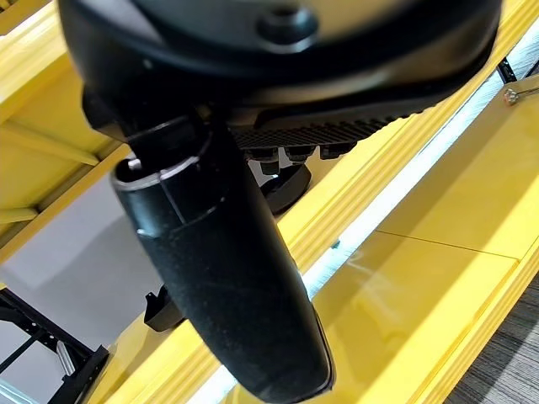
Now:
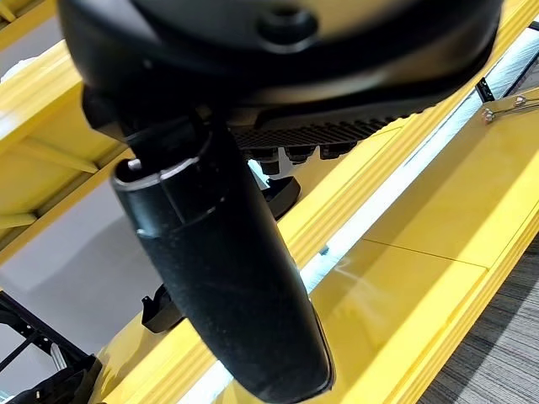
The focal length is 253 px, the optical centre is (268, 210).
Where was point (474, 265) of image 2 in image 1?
[503, 256]
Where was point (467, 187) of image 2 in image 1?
[491, 173]
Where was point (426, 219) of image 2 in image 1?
[446, 208]
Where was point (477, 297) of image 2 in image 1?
[507, 291]
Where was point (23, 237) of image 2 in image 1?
[24, 233]
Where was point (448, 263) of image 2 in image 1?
[473, 255]
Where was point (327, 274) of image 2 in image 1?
[339, 268]
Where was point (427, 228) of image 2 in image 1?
[447, 218]
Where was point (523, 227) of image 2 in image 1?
out of view
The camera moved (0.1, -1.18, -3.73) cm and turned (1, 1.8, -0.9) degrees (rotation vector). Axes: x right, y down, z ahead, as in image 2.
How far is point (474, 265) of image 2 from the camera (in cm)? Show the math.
Same point in image 1: (503, 256)
Lens distortion: small
Without the rotation = (503, 256) rotated by (-1, -1.8, 0.9) degrees = (489, 263)
Parallax in x = 489 - 474 = 15 px
Pixels from centre = 489 - 268 = 221 px
Depth = (focal length * move right - pixels from centre * move ahead) / parallax = (253 * 0.1 - 221 * (-3.73)) / 15 = (25.3 - (-824.33)) / 15 = 849.63 / 15 = 56.6 cm
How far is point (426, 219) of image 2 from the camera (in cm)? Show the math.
Same point in image 1: (446, 208)
Lens distortion: small
Without the rotation = (446, 208) rotated by (-1, -1.8, 0.9) degrees = (434, 215)
Parallax in x = 434 - 426 = 8 px, too small to triangulate
Depth by eye ~ 77.1 cm
